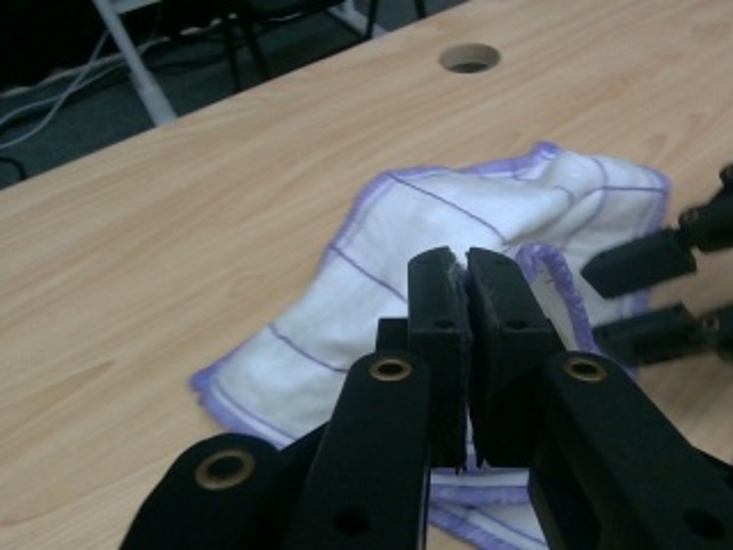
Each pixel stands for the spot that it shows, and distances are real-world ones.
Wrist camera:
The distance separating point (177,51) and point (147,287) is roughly 74.2 inches.
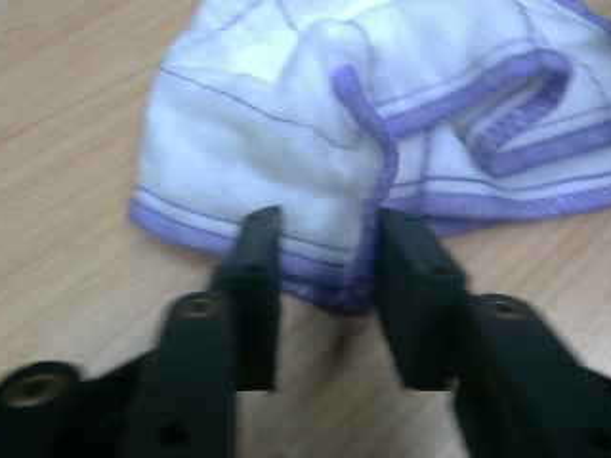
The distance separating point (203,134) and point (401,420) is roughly 3.8 inches.
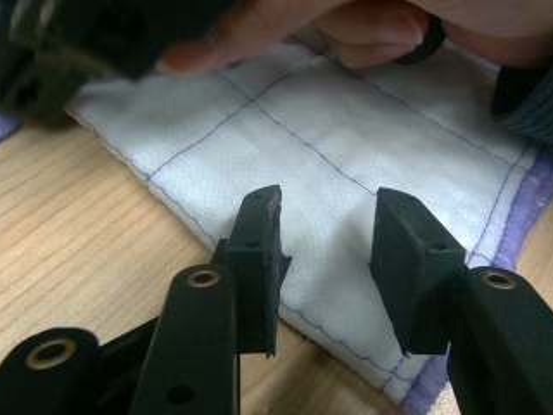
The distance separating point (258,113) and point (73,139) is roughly 2.5 inches.
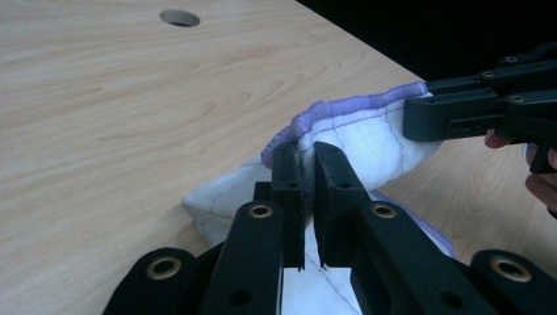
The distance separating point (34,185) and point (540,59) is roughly 12.1 inches.
